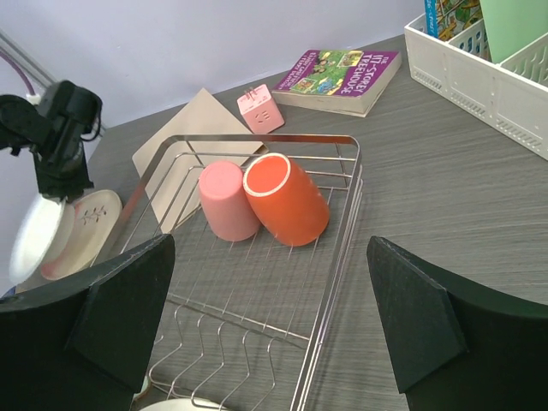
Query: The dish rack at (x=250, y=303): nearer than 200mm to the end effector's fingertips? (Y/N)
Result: N.
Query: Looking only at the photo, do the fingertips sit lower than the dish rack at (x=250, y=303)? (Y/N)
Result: N.
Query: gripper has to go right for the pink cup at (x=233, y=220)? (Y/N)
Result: N.
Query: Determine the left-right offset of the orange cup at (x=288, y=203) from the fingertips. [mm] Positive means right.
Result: 16
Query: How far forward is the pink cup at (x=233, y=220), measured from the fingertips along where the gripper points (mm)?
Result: 172
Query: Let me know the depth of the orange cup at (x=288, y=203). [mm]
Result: 361
